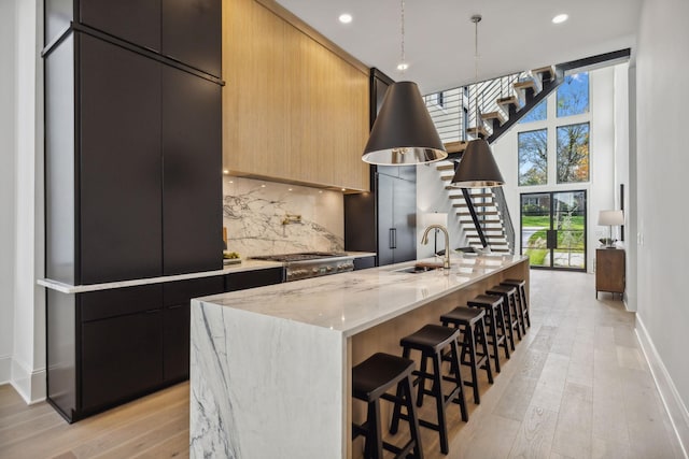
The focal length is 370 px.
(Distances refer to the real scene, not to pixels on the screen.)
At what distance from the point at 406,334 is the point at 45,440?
2.17 m

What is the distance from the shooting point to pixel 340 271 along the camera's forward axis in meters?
4.30

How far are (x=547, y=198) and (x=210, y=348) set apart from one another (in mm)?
10762

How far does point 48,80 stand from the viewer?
8.53 ft

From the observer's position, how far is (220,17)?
3119mm

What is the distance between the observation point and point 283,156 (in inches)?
152

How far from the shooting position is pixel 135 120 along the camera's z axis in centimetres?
254

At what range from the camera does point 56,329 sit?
8.26ft

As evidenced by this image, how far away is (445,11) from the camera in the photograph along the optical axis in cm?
364

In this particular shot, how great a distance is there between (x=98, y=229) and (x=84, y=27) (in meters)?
1.25

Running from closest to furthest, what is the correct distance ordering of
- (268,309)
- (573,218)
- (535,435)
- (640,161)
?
(268,309) < (535,435) < (640,161) < (573,218)

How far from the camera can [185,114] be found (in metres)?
2.84

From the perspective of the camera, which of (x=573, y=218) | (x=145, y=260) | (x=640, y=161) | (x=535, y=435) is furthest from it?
(x=573, y=218)

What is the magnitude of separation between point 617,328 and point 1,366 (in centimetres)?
597

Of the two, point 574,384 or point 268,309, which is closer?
point 268,309

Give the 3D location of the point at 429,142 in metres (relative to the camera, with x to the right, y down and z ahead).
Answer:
(0.52, -0.53, 2.28)

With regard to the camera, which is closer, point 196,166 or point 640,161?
point 196,166

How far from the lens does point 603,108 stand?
31.0ft

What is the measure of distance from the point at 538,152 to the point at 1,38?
440 inches

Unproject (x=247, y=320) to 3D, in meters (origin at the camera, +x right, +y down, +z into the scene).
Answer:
(-0.40, 0.38, 1.54)

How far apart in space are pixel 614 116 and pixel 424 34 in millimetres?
7628

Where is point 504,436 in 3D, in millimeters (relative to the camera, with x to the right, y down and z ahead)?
(900, 1170, 2094)

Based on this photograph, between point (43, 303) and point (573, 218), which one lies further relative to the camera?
point (573, 218)
